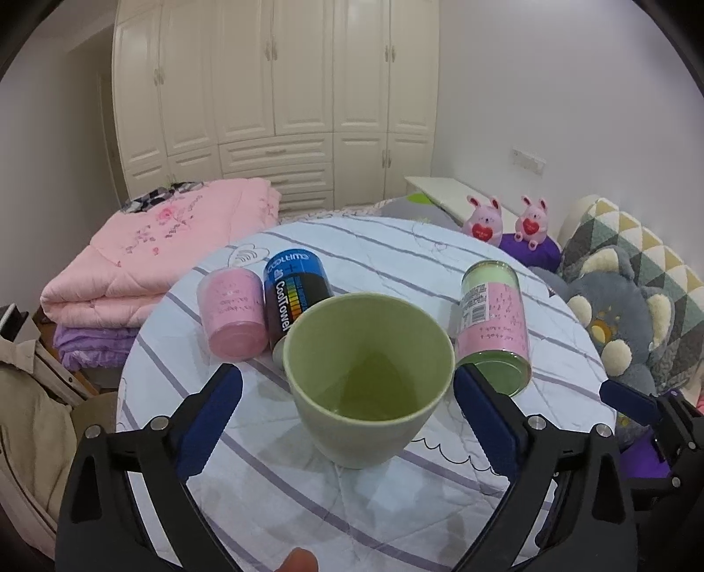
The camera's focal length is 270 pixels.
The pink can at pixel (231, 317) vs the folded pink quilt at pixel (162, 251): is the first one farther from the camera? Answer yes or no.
No.
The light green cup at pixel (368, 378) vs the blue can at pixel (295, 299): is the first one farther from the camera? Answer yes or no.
No.
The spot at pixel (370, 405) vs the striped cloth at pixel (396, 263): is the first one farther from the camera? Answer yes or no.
No.
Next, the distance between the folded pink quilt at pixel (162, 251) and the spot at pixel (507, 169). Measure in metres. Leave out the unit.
1.638
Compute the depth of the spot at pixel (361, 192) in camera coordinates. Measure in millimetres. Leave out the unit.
1997
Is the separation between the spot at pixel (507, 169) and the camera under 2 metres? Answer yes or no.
Yes.
